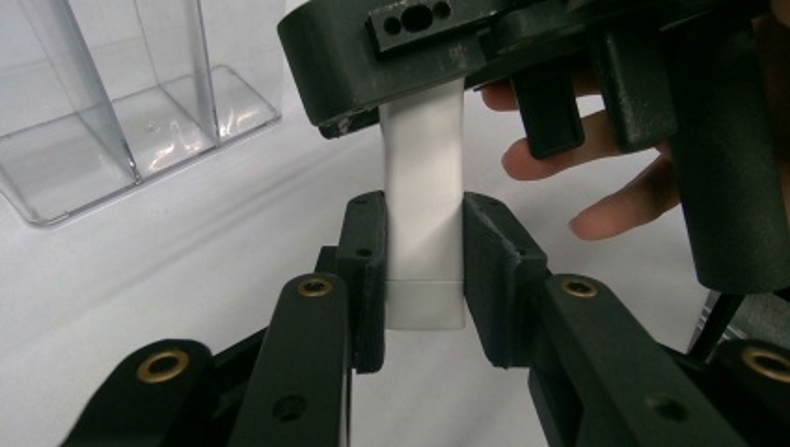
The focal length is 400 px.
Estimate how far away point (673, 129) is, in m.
0.109
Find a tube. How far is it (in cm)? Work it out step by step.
Location: (425, 228)
Endpoints: (388, 204), (461, 204)
Size in the image = 461 - 388 = 73 px
Physical size ≈ 1.9 cm
Depth = focal length × physical size / size in the image = 400 × 1.9 / 73 = 10.4 cm
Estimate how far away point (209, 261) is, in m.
0.173
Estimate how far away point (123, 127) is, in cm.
15.9
